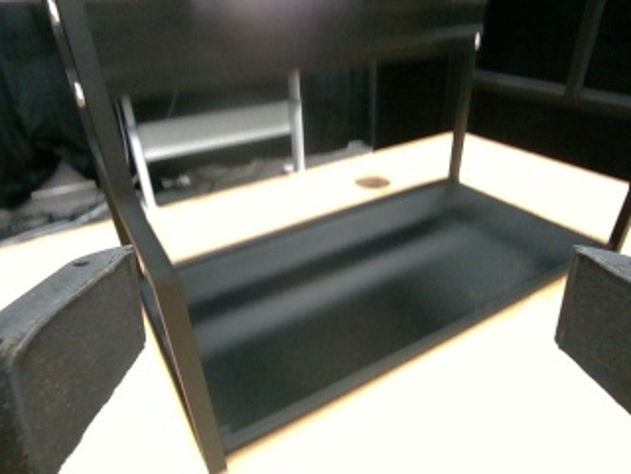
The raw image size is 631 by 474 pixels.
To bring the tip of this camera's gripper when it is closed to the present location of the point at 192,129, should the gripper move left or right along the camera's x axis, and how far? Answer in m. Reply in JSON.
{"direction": "left", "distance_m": 0.516}

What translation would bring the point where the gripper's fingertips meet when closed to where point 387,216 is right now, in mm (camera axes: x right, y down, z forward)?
(60, -27, 290)

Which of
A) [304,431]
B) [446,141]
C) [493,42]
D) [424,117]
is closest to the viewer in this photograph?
[304,431]

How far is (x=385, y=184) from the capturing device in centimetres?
48.9

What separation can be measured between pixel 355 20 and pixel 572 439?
0.29 meters

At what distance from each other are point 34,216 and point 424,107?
1582 millimetres

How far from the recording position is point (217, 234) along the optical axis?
405 millimetres

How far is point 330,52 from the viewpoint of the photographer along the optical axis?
0.31 meters

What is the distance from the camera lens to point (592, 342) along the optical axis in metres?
0.09

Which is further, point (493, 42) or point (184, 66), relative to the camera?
point (493, 42)

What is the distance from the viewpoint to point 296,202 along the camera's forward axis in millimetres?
454

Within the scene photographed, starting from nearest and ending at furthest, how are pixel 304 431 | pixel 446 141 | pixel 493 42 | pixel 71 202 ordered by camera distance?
pixel 304 431 < pixel 446 141 < pixel 493 42 < pixel 71 202

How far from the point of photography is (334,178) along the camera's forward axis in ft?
1.65

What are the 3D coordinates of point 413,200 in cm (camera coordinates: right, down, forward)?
(9.7, -3.6, 43.0)

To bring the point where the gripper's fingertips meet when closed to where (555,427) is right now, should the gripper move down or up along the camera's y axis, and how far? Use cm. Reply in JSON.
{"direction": "down", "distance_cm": 9.3}

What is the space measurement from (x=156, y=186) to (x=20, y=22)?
0.78 metres

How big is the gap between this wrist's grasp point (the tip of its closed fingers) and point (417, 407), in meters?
0.16

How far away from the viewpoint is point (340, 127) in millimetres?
2123

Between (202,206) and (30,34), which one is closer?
(202,206)

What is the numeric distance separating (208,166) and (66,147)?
1.981 feet

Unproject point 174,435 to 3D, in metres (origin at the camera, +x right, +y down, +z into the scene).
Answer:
(-0.078, 0.109, 0.233)

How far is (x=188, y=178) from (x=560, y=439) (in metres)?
1.98

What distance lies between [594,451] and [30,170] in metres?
2.02

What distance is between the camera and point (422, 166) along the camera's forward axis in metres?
0.53

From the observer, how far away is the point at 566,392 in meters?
0.25

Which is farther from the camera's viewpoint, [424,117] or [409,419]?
[424,117]

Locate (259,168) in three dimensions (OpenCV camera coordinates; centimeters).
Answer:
(-27.7, -33.4, 209.9)
